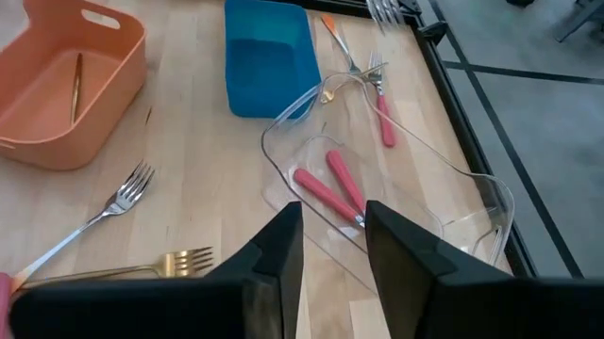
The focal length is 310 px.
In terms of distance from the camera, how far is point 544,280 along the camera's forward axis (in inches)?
1.51

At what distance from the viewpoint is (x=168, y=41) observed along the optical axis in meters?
0.479

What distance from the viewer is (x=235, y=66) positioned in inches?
18.93

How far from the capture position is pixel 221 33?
0.514 metres

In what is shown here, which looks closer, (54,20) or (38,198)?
(38,198)

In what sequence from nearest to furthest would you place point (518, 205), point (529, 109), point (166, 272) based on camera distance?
point (166, 272), point (518, 205), point (529, 109)

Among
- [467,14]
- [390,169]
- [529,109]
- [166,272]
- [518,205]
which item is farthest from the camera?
[467,14]

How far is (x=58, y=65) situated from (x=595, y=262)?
2.243 m

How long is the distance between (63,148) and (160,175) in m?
0.099

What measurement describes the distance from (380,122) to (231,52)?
26.6 centimetres

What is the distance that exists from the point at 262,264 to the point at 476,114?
2.222 metres

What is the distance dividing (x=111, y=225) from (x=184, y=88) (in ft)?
0.695

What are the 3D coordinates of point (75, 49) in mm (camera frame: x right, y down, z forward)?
(-313, -168, 421)

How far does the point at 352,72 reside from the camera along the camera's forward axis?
0.535 meters

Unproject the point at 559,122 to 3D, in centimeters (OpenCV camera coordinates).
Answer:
(178.7, -32.5, 209.3)

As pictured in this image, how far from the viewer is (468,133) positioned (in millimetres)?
504

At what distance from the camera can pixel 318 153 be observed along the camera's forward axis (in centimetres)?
43.4

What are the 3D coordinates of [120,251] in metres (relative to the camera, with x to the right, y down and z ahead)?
(-0.187, 0.086, 0.317)

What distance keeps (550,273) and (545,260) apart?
0.062 metres

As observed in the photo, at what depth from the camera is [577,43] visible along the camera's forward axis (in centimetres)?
275.6

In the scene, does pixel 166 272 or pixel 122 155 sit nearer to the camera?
pixel 166 272

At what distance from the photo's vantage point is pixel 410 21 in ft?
2.124
